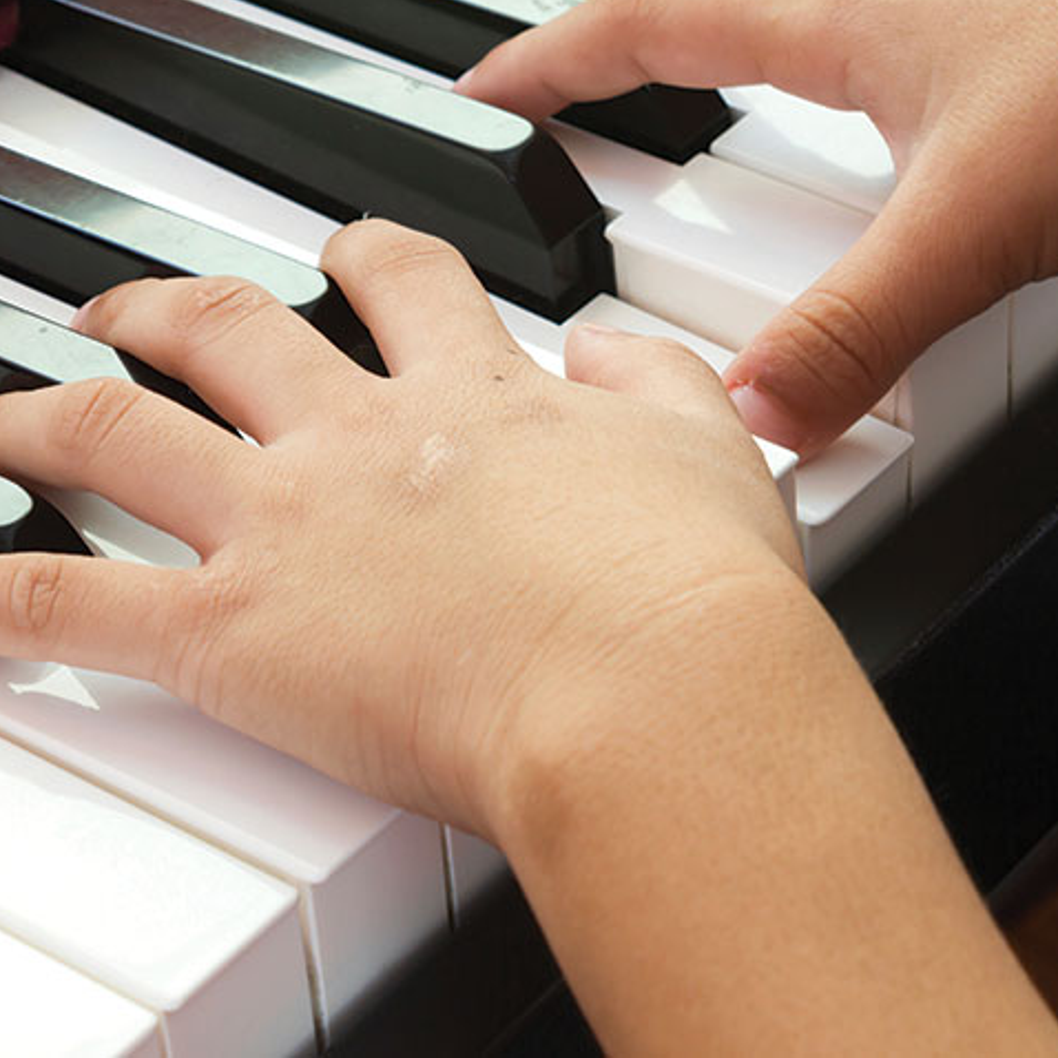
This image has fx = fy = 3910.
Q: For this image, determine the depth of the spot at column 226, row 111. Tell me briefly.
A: It's 21.4 inches away.
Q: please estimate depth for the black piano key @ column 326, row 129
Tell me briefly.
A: Close to 21.0 inches.
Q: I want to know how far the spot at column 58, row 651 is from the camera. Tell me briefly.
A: It's 18.1 inches away.
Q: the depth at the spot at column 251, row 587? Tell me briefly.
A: Its depth is about 18.0 inches.
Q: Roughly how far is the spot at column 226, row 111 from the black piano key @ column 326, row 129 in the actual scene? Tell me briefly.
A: Straight line: 0.7 inches.
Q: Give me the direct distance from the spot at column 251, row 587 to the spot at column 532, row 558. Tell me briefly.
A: That's roughly 1.3 inches.
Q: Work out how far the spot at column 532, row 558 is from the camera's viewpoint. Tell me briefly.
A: Depth: 17.7 inches.
